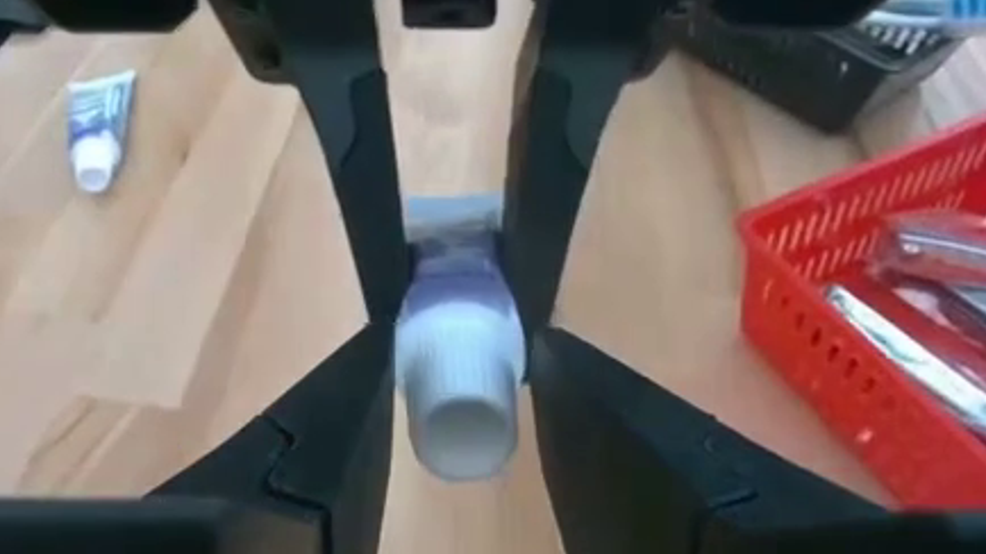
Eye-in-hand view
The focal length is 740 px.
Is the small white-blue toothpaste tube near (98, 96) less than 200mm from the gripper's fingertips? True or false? False
